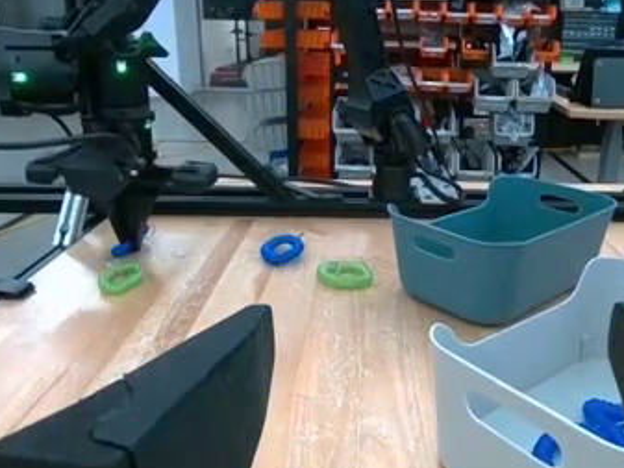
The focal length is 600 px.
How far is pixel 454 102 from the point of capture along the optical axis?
2271 mm

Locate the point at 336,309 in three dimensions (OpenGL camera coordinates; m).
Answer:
(0.023, -0.065, -0.516)

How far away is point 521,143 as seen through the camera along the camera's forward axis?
7.161 feet

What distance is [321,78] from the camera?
8.539 feet

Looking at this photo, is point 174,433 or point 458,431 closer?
point 174,433

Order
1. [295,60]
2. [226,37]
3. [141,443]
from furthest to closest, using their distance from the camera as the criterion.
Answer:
1. [226,37]
2. [295,60]
3. [141,443]

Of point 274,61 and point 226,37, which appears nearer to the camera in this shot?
point 274,61

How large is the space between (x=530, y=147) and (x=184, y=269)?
1.925m

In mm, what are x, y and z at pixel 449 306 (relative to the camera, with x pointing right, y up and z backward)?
(117, -61, -495)

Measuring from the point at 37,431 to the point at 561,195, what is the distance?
0.593 meters

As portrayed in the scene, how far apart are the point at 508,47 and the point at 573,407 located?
195.8 cm

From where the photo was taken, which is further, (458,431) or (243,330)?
(458,431)

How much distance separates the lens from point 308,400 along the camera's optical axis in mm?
397

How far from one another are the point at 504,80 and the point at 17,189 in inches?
69.95

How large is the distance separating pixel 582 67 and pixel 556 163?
1499 millimetres

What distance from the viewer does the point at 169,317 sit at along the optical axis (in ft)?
1.694

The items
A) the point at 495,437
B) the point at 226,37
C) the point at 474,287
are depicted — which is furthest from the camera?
the point at 226,37

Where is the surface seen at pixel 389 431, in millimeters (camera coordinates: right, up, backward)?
(49, -121, -362)

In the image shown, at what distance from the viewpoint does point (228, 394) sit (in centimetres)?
8.5

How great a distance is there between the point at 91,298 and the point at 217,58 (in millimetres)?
4681

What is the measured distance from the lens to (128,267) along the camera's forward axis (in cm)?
60.9

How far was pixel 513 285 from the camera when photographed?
18.01 inches

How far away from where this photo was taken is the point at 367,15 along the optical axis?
670mm
